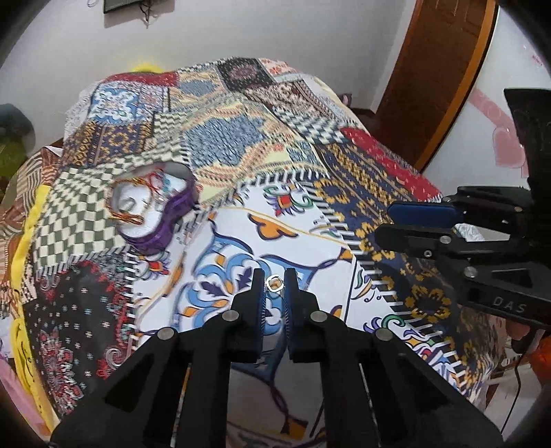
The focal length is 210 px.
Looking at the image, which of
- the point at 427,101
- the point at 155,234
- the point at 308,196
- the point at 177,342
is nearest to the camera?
the point at 177,342

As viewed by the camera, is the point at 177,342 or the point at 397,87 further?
the point at 397,87

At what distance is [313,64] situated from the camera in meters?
1.288

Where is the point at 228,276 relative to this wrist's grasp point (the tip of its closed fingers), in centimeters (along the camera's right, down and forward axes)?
(-3.3, 0.3, 1.1)

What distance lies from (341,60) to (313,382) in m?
1.942

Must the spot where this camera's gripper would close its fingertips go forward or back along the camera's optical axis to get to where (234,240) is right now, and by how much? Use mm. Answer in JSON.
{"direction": "forward", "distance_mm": 31}

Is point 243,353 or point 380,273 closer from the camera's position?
point 243,353

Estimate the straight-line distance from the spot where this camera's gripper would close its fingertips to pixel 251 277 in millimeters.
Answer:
23

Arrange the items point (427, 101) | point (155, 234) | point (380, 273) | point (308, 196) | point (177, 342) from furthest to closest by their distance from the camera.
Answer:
point (427, 101) > point (308, 196) > point (155, 234) > point (380, 273) > point (177, 342)

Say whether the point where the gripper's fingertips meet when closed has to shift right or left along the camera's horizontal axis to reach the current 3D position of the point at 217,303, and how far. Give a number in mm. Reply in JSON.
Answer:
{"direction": "left", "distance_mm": 39}

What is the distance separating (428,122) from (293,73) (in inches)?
56.50

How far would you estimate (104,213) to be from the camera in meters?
0.198

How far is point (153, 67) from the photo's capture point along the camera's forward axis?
836mm

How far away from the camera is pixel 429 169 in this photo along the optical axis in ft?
3.305

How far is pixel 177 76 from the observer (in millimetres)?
514

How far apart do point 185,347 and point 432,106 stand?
1970 millimetres

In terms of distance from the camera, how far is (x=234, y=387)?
0.291 ft

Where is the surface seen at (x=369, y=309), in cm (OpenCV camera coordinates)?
(6.5, 6.0, 12.7)

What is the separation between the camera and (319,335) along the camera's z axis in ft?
0.236

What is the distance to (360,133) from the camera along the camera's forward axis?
0.354 metres

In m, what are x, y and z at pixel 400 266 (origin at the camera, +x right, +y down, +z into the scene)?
(0.105, 0.038, 0.154)

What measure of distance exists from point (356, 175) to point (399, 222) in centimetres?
13.8

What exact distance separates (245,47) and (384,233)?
146.1 cm

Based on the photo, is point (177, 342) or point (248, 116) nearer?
point (177, 342)

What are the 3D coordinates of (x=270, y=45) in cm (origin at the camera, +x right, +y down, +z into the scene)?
(-4.1, -118.4, 105.0)

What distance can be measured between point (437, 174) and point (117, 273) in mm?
1409

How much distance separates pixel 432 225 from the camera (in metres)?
0.124
